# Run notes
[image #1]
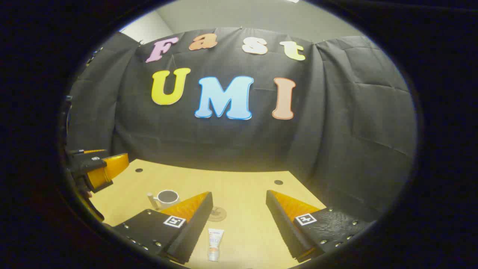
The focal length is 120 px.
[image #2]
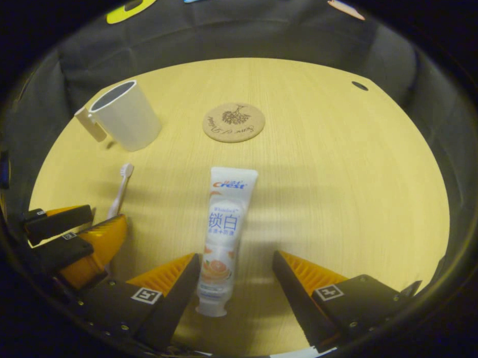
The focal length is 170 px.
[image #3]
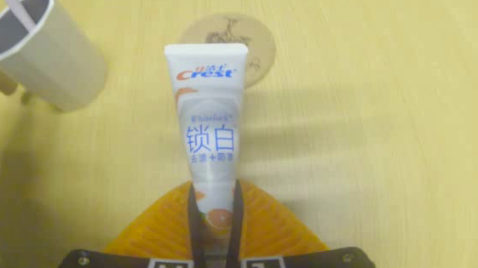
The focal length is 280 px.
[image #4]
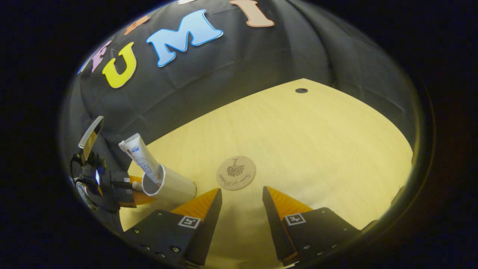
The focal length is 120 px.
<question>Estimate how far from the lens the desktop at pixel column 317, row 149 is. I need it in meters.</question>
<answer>approx. 0.224 metres</answer>
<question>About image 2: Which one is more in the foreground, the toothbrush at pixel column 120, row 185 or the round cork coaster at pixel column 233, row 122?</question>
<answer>the toothbrush</answer>
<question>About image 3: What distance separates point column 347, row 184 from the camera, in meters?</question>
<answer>approx. 0.203 metres</answer>
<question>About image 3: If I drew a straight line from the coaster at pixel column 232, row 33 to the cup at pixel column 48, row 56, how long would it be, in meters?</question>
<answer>approx. 0.175 metres</answer>
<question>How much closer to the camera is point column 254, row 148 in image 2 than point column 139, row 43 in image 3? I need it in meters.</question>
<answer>0.044 metres</answer>
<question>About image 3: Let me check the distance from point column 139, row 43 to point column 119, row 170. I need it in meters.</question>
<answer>approx. 0.151 metres</answer>
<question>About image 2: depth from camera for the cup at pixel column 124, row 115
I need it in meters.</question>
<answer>approx. 0.167 metres</answer>
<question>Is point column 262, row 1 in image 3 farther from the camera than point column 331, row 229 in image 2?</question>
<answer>yes</answer>
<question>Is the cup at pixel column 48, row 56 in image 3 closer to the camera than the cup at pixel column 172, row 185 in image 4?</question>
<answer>yes</answer>
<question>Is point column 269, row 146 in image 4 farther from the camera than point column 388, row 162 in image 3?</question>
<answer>yes</answer>
